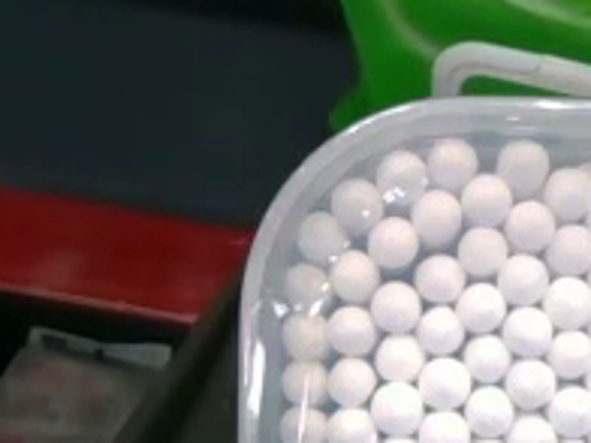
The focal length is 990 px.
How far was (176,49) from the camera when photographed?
46.9 cm

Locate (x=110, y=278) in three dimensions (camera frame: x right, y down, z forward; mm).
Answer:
(-67, 22, 391)

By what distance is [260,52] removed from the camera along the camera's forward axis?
1.534 feet

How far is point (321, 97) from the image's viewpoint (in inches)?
17.25

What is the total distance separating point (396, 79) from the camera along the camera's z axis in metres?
0.317

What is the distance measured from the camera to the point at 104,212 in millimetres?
387

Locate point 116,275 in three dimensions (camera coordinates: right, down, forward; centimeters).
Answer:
(-6.5, 2.1, 39.0)

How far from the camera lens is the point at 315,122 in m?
0.424

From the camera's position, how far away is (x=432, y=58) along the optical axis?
0.306m

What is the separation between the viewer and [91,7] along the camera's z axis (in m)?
0.498

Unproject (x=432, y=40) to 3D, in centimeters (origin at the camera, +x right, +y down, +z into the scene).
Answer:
(4.2, -5.4, 30.3)

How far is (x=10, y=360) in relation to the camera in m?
0.866
